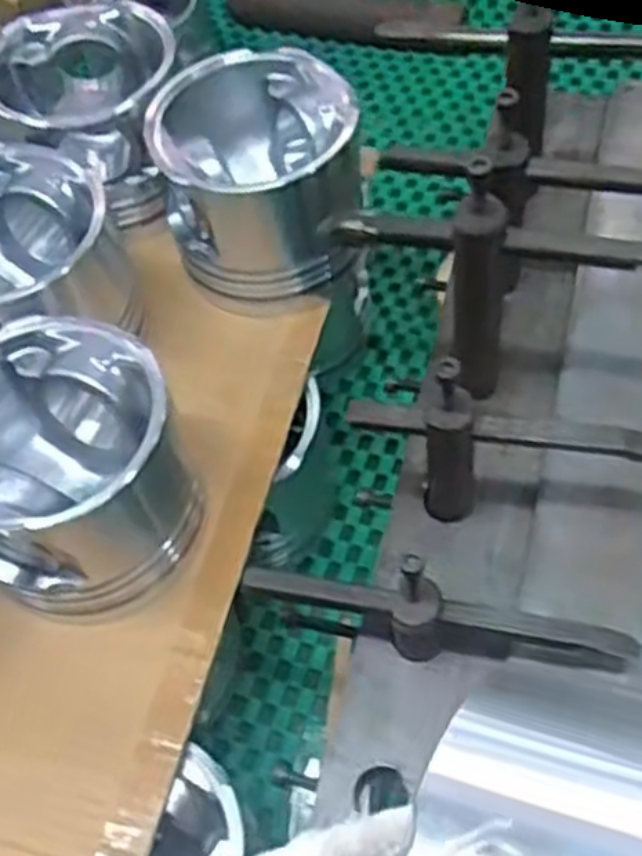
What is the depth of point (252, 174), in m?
0.504
